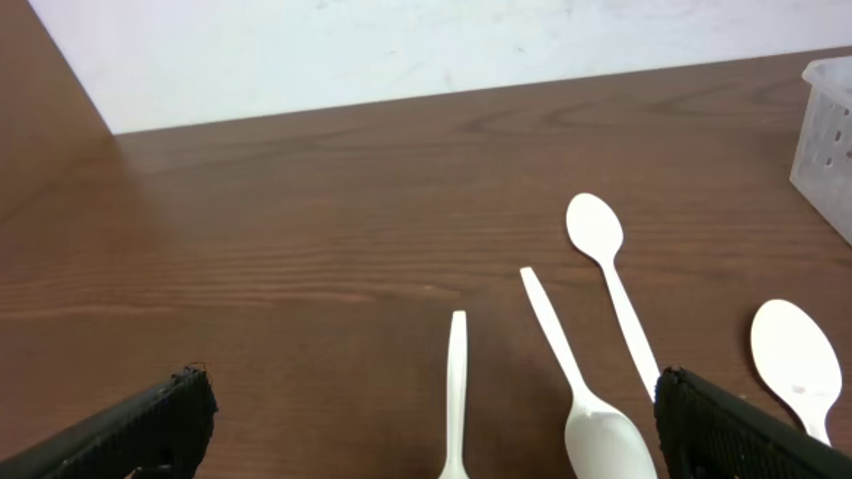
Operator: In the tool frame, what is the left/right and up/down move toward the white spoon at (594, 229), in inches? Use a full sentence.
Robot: The sideways and vertical offset from the gripper's axis to the white spoon at (594, 229) is 4.8 inches right and 3.2 inches down.
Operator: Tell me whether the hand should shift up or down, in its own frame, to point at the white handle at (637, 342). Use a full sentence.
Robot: To aim directly at the white handle at (637, 342), the end effector must shift, in its own frame, down.
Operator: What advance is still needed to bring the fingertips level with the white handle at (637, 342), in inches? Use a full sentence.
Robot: The remaining forward travel before the fingers are even with the white handle at (637, 342) is 5.8 inches.
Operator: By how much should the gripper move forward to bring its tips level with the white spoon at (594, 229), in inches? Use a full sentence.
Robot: Moving straight along its axis, the tool tip reaches the level of the white spoon at (594, 229) after 9.5 inches.
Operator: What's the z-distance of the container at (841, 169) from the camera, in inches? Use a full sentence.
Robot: The container at (841, 169) has a depth from the camera of 11.9 inches.
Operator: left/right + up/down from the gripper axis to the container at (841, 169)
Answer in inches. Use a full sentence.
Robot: To line the gripper up with the container at (841, 169) in its own frame, it should move 10.5 inches right and 1.1 inches down.
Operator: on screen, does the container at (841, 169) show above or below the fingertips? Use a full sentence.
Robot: The container at (841, 169) appears above the fingertips in the picture.
